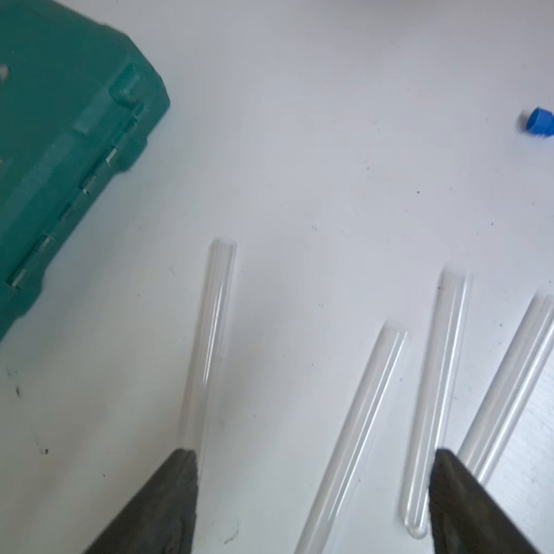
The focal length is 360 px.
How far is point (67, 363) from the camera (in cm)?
24.6
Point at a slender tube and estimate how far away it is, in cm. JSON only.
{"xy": [452, 289], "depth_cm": 24.3}
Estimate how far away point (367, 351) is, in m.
0.236
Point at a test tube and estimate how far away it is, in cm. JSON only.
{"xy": [542, 323], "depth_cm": 23.4}
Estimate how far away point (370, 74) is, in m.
0.294
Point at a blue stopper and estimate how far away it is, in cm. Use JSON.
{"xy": [542, 124], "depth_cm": 26.1}
